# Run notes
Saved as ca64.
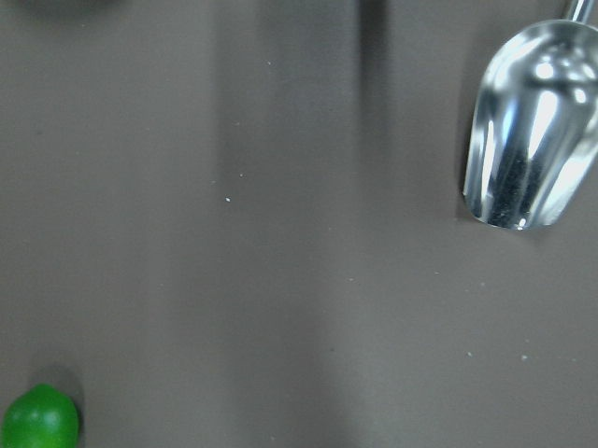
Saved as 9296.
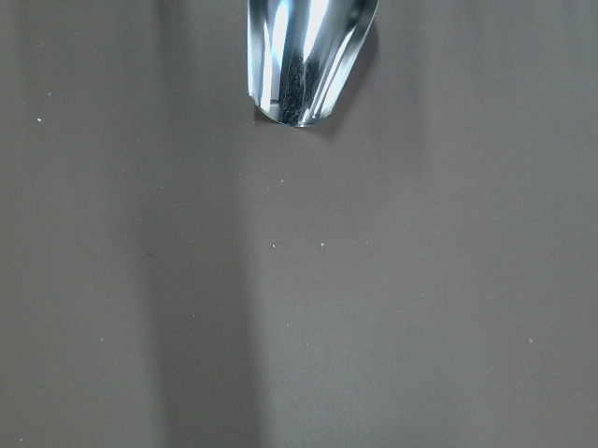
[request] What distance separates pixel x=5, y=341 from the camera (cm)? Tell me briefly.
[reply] About 37.7cm.
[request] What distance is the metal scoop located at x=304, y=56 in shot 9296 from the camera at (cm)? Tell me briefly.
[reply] Maybe 33.5cm.
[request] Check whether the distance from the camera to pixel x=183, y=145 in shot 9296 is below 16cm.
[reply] No.
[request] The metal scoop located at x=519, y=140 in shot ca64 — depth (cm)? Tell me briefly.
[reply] The metal scoop located at x=519, y=140 in shot ca64 sits about 31.7cm away.
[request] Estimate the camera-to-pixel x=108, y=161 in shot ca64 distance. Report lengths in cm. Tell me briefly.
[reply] 36.9cm or so.
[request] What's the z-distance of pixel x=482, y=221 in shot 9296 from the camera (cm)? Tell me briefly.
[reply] 35.9cm, roughly.
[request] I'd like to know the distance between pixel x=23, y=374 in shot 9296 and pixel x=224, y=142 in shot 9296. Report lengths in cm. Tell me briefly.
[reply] 27.0cm
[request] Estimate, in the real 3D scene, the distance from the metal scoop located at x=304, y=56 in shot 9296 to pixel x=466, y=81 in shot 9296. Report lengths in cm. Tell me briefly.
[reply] Somewhere around 13.5cm.
